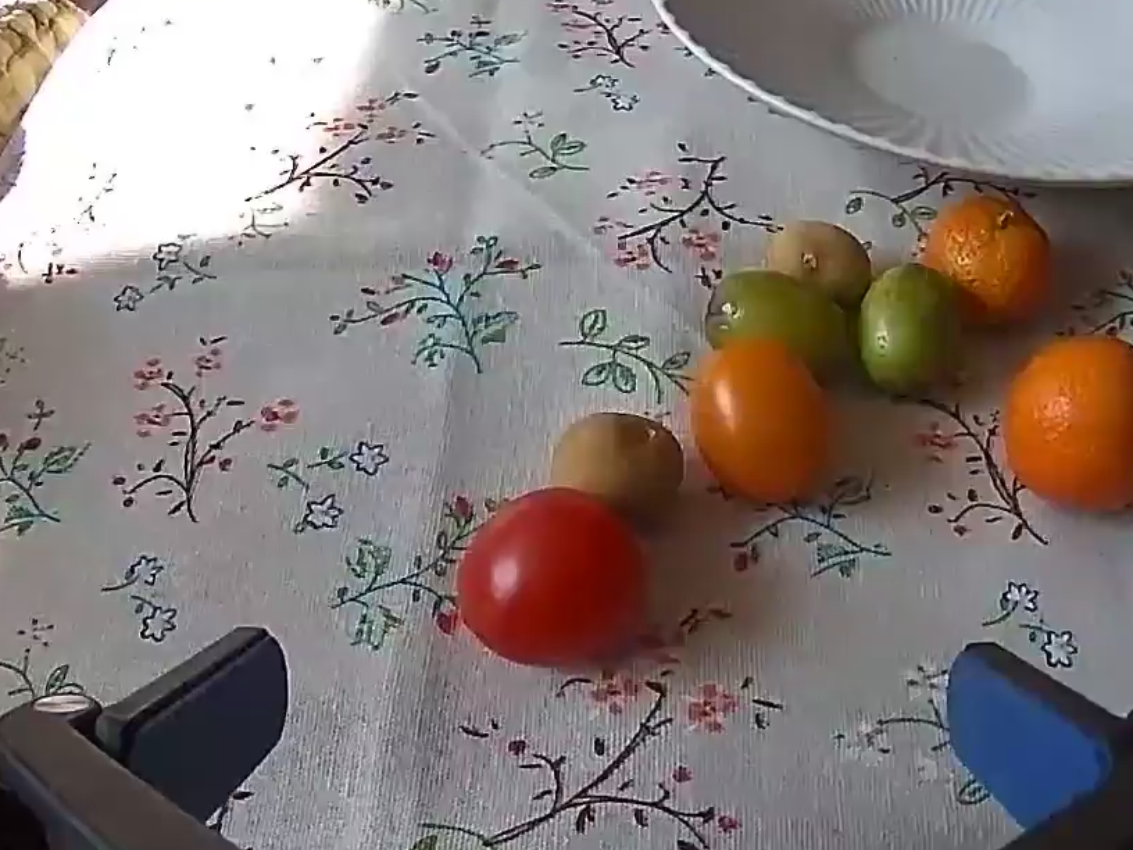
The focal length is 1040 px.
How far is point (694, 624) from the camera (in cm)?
21.6
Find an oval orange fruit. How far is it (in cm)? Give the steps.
Position in the image: (758, 421)
Edge pixels: (761, 335), (761, 503)
Apparent size = 503 - 335 = 168 px
Real size ~ 3.8 cm
Depth = focal length * real size / apparent size = 1040 * 3.8 / 168 = 23.5 cm
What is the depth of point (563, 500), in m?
0.206
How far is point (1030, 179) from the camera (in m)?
0.244
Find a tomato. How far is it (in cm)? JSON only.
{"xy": [551, 575], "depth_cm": 19.6}
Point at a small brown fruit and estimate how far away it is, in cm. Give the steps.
Position in the image: (619, 459)
Edge pixels: (562, 435), (681, 486)
Apparent size = sqrt((681 - 562)**2 + (486 - 435)**2) = 129 px
Real size ~ 2.8 cm
Depth = focal length * real size / apparent size = 1040 * 2.8 / 129 = 22.6 cm
